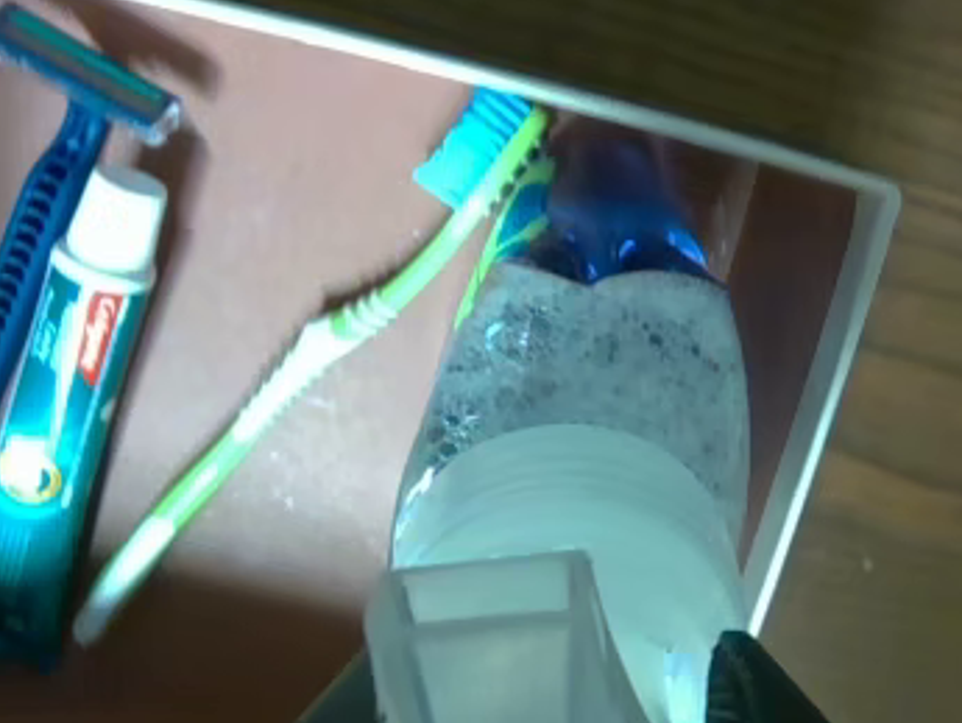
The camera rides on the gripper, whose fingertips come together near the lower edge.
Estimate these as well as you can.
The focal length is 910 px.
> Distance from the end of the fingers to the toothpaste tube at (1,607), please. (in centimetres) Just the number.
20.5
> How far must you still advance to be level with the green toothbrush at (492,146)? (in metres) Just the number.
0.127
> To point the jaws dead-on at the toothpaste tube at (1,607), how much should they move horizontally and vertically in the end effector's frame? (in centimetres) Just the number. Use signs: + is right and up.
-14.8, -8.2
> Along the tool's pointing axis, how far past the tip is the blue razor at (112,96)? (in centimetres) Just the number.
12.2
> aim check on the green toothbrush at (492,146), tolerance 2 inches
yes
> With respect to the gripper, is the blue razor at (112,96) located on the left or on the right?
left
